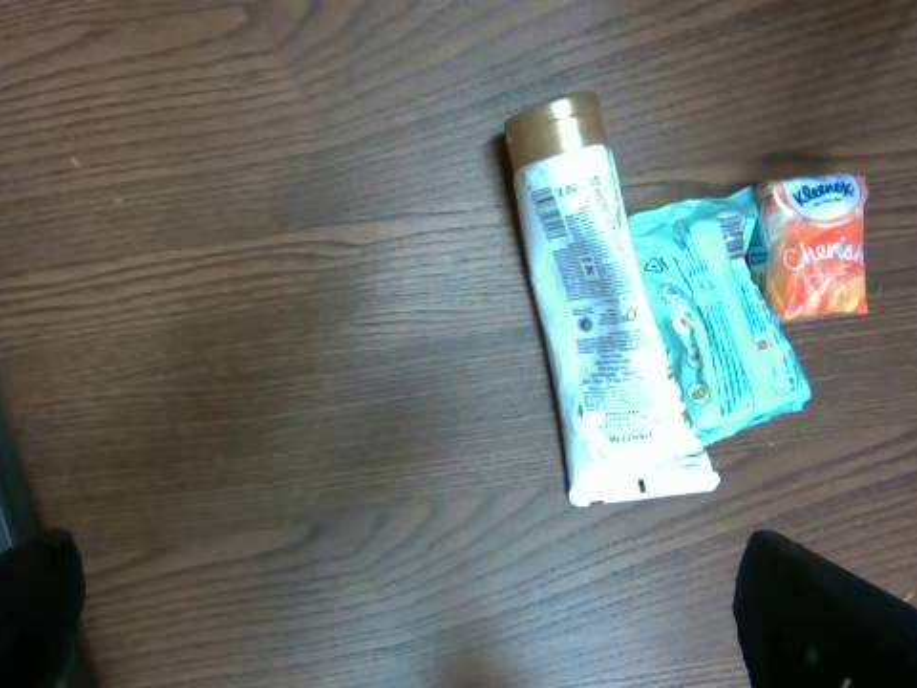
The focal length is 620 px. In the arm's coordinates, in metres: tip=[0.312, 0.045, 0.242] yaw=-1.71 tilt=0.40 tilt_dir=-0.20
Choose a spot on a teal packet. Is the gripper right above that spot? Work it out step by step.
Teal packet: at (736, 369)
Where the gripper would land: (384, 382)
Gap right in the picture ≈ 0.181 m
Gap up in the picture ≈ 0.010 m
Picture right, in the arm's axes = (cos(yaw), sin(yaw)) = (cos(-1.71), sin(-1.71)) = (-0.139, -0.990)
Picture up, in the arm's axes = (-sin(yaw), cos(yaw)) = (0.990, -0.139)
Move = gap right × picture right + gap up × picture up = 0.181 × (-0.139, -0.990) + 0.010 × (0.990, -0.139) = (-0.015, -0.181) m
Target = tip + move = (0.312, 0.045) + (-0.015, -0.181) = (0.297, -0.136) m
Length of the move = √((-0.015)² + (-0.181)²) = 0.182 m
Lined up (within 0.02 m)? 0.182 ≥ 0.02, so no
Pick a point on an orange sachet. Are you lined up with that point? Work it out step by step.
Orange sachet: at (809, 270)
Where the gripper would land: (384, 382)
Gap right in the picture ≈ 0.216 m
Gap up in the picture ≈ 0.062 m
Picture right, in the arm's axes = (cos(yaw), sin(yaw)) = (cos(-1.71), sin(-1.71)) = (-0.139, -0.990)
Picture up, in the arm's axes = (-sin(yaw), cos(yaw)) = (0.990, -0.139)
Move = gap right × picture right + gap up × picture up = 0.216 × (-0.139, -0.990) + 0.062 × (0.990, -0.139) = (0.031, -0.222) m
Target = tip + move = (0.312, 0.045) + (0.031, -0.222) = (0.343, -0.177) m
Length of the move = √(0.031² + (-0.222)²) = 0.224 m
Lined up (within 0.02 m)? 0.224 ≥ 0.02, so no
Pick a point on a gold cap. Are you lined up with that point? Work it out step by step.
Gold cap: at (554, 127)
Where the gripper would land: (384, 382)
Gap right in the picture ≈ 0.080 m
Gap up in the picture ≈ 0.127 m
Picture right, in the arm's axes = (cos(yaw), sin(yaw)) = (cos(-1.71), sin(-1.71)) = (-0.139, -0.990)
Picture up, in the arm's axes = (-sin(yaw), cos(yaw)) = (0.990, -0.139)
Move = gap right × picture right + gap up × picture up = 0.080 × (-0.139, -0.990) + 0.127 × (0.990, -0.139) = (0.115, -0.097) m
Target = tip + move = (0.312, 0.045) + (0.115, -0.097) = (0.427, -0.052) m
Length of the move = √(0.115² + (-0.097)²) = 0.150 m
Lined up (within 0.02 m)? 0.150 ≥ 0.02, so no
